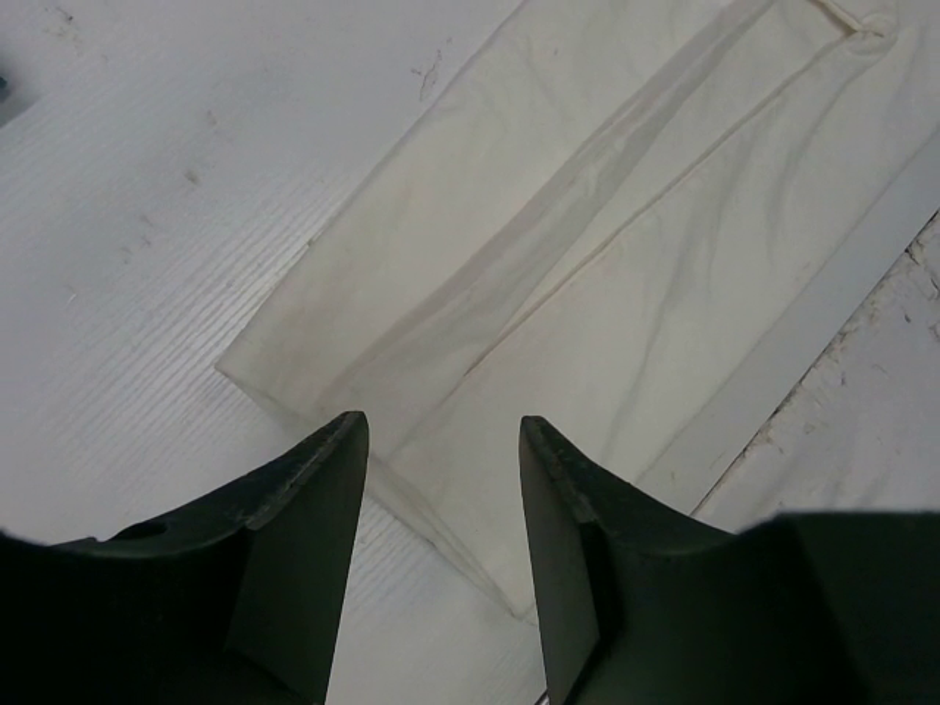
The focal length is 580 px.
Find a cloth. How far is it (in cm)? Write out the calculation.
Pixel: (582, 238)
Opposite edges: (454, 83), (758, 337)
Size in pixels = √((758 - 454)² + (337 - 83)²) = 396 px
True size ≈ 23.6 cm
Distance = focal length × true size / size in pixels = 580 × 23.6 / 396 = 34.6 cm
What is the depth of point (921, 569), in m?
0.032
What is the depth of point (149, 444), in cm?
27.6
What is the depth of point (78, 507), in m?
0.269
